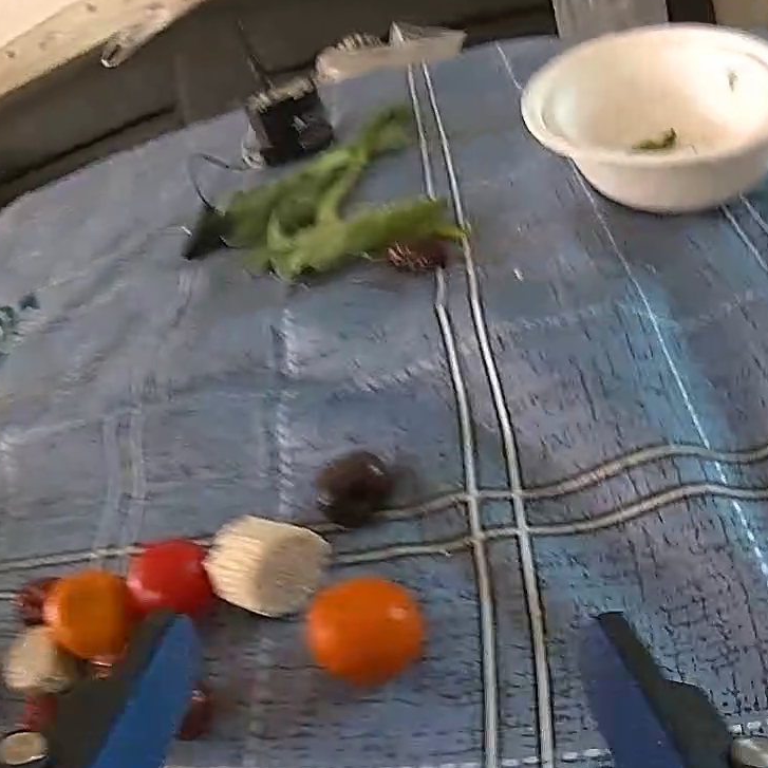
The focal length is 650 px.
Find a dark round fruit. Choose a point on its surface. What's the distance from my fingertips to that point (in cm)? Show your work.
Where the fingertips would meet: at (390, 624), depth: about 12.9 cm
Dark round fruit: at (356, 482), depth: about 21.5 cm
Ahead = object depth - fingertip depth = 21.5 - 12.9 = 8.6 cm
Right of the fingertips: about -1.0 cm
Down from the fingertips: about -2.4 cm
Straight-line distance = sqrt(ahead^2 + right^2 + down^2) = sqrt(8.6^2 + (-1.0)^2 + (-2.4)^2) = 9.0 cm
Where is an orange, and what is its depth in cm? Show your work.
Pixel: (362, 624)
Edge pixels: (312, 655), (415, 603)
Apparent span = sqrt((415 - 312)^2 + (655 - 603)^2) = 115 px
Real span: about 3.2 cm
Distance from the camera = focal length * real span / apparent span = 650 * 3.2 / 115 = 18.1 cm
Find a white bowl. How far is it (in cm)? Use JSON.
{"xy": [714, 86], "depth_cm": 29.0}
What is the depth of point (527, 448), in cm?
21.8
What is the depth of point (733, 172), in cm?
24.7
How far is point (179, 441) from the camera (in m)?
0.27
